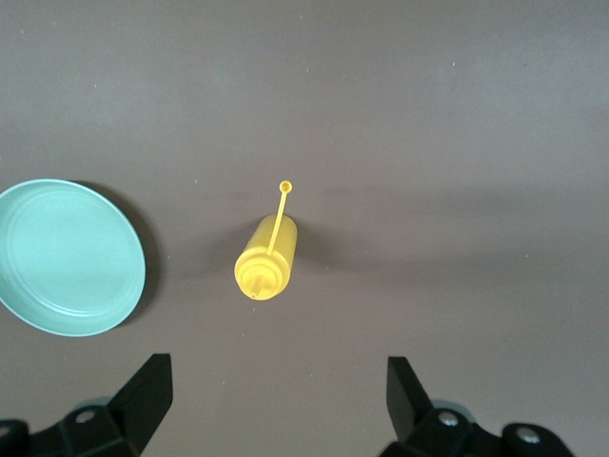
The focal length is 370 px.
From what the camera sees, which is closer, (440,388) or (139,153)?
(139,153)

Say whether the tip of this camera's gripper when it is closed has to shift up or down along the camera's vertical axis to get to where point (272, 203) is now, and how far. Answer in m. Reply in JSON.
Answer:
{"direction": "up", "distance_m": 0.092}

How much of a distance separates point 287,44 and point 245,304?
312 millimetres

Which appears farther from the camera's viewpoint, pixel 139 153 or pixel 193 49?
pixel 139 153

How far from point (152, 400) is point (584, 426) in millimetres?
624

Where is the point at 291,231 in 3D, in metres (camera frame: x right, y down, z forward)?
(-0.017, 0.002, 0.402)

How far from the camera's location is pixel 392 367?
13.9 cm

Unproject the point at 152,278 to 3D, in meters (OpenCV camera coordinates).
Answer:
(-0.196, 0.062, 0.467)

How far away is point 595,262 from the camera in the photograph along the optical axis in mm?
452

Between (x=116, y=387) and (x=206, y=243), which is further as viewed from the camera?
(x=116, y=387)

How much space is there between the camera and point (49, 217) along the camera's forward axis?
44.2 centimetres

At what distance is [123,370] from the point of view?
0.503 metres

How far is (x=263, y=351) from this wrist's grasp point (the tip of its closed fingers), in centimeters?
34.7

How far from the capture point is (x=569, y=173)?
42.5 cm

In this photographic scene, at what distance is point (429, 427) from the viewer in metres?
0.101

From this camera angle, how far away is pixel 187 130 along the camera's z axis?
0.420 m

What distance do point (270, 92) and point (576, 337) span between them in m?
0.496

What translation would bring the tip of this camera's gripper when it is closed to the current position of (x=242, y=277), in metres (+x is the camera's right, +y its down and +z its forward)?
(-0.043, -0.021, 0.141)

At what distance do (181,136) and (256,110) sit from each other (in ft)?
0.302

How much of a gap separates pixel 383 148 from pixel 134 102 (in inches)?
11.32

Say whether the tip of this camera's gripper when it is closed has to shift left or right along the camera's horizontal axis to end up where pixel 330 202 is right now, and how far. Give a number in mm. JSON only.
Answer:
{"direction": "right", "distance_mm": 39}

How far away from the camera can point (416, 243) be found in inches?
17.69

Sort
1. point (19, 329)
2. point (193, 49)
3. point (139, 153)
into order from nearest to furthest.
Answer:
point (193, 49) < point (139, 153) < point (19, 329)

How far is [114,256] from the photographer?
45.5 centimetres

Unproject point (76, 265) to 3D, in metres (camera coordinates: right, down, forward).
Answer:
(-0.289, 0.044, 0.459)

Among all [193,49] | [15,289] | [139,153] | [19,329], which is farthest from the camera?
[19,329]

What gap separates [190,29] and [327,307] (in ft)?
1.175
